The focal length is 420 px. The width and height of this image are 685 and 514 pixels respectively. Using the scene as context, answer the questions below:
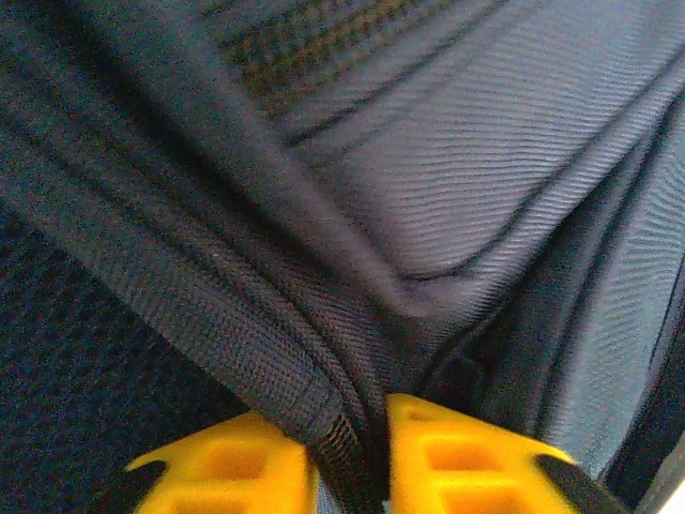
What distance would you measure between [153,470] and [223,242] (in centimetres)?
3.5

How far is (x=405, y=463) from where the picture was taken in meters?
0.06

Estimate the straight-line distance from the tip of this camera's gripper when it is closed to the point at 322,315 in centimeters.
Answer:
3.4

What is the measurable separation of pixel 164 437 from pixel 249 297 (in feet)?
0.18

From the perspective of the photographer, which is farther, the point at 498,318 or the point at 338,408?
the point at 498,318

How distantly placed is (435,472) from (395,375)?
0.02 meters

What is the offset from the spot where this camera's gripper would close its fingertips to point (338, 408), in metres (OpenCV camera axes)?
(-0.002, -0.011, -0.027)

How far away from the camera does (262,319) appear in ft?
0.21

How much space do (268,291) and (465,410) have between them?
0.162ft

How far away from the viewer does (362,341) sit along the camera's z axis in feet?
0.25

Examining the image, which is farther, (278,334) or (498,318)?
(498,318)

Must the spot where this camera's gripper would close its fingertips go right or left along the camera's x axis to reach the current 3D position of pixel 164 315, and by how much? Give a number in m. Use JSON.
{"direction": "left", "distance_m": 0.027}

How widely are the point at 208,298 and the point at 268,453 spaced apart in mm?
27

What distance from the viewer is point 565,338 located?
3.21 inches

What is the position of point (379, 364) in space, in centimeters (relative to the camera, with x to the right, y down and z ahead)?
(0.7, 2.0, 7.9)

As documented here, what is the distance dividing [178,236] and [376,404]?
4.4 centimetres

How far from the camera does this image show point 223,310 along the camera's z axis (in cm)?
6.2

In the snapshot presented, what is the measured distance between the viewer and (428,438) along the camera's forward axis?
0.07 m

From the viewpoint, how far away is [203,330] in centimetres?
6.1

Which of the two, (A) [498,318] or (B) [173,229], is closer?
(B) [173,229]

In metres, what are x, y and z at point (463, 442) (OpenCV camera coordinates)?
(0.020, 0.031, 0.071)

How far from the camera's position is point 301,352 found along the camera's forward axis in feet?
0.22

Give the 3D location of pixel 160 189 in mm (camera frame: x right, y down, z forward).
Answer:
(-27, -10, 61)

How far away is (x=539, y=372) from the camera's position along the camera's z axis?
8.1cm
